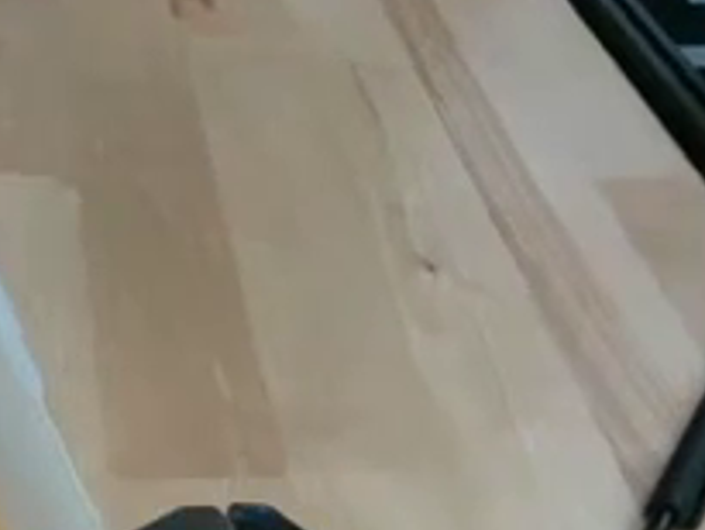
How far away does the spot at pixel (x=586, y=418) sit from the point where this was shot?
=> 34 cm.
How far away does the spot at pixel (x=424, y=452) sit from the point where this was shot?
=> 31 cm.
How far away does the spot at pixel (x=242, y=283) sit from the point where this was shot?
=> 35 cm.
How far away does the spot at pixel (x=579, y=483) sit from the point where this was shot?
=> 32 cm.
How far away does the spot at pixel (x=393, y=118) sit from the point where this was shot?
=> 44 cm.
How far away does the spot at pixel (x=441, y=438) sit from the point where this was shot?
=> 32 cm.
